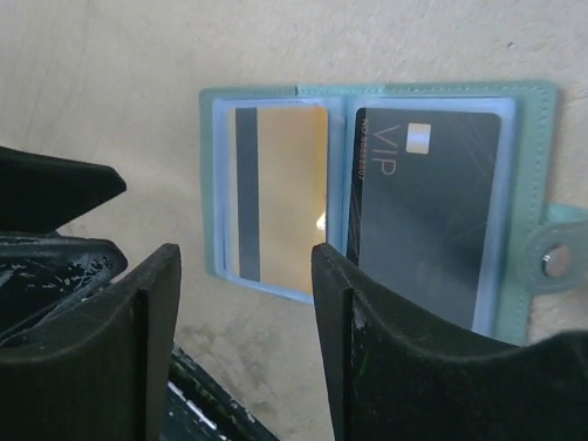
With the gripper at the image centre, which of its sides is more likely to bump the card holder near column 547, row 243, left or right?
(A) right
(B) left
(A)
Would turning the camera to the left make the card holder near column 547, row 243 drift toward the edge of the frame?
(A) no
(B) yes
(B)
